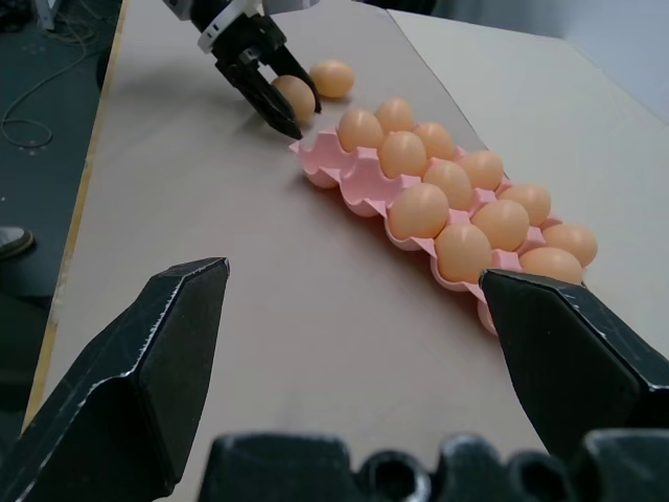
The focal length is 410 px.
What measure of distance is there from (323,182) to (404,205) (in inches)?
2.88

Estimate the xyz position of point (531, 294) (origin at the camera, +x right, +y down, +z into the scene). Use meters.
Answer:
(0.039, 0.009, 0.080)

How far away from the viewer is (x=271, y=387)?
0.222m

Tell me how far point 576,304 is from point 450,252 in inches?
8.19

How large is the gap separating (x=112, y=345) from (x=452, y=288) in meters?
0.255

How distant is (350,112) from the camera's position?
1.172 feet

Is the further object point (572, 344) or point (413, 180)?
point (413, 180)

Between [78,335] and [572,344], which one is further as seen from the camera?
[78,335]

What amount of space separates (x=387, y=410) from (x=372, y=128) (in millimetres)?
227

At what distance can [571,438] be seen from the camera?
6.9 centimetres

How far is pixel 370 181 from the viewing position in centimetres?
33.5

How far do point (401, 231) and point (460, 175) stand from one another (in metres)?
0.071

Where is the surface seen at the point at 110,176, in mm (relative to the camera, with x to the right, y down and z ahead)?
(-159, -53, 299)

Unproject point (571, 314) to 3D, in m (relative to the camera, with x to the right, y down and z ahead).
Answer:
(0.041, 0.011, 0.069)

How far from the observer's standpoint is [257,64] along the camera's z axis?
356 millimetres

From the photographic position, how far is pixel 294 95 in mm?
378

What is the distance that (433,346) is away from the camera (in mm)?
265

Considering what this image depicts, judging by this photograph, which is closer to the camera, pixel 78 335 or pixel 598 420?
pixel 598 420

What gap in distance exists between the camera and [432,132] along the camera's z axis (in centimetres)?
35.8

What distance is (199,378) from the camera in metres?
0.079

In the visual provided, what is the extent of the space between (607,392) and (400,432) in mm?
178

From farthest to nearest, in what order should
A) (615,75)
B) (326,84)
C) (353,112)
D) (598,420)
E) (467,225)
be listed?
(615,75) > (326,84) > (353,112) > (467,225) > (598,420)

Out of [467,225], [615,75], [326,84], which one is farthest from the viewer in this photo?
[615,75]
